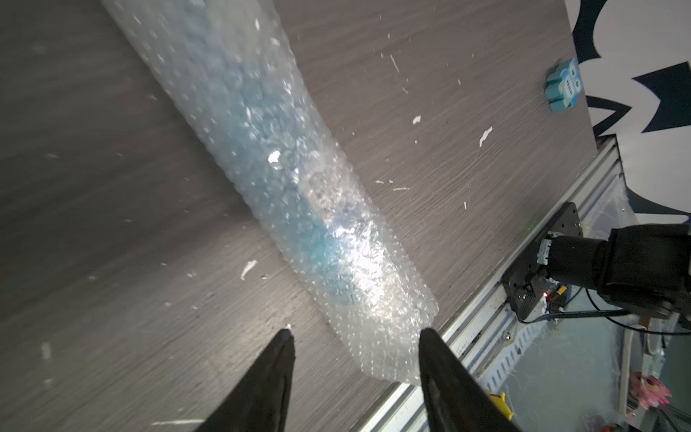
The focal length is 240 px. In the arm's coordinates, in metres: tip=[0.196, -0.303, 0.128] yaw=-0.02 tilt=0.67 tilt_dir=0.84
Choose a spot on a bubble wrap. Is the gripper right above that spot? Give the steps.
Bubble wrap: at (320, 207)
Going straight down, the gripper lands at: (285, 278)
Offset right in the image ≈ 0.009 m
Offset up in the image ≈ 0.053 m
Image right, in the arm's axes = (cos(yaw), sin(yaw)) = (cos(-0.02), sin(-0.02)) = (1.000, -0.020)
Image up, in the arm's axes = (-sin(yaw), cos(yaw)) = (0.020, 1.000)
Move = offset right × image right + offset up × image up = 0.009 × (1.000, -0.020) + 0.053 × (0.020, 1.000) = (0.010, 0.053) m
New position = tip + move = (0.196, -0.303) + (0.010, 0.053) = (0.206, -0.250) m
Length of the move = √(0.010² + 0.053²) = 0.054 m
Lined up (within 0.02 m)? 0.054 ≥ 0.02, so no
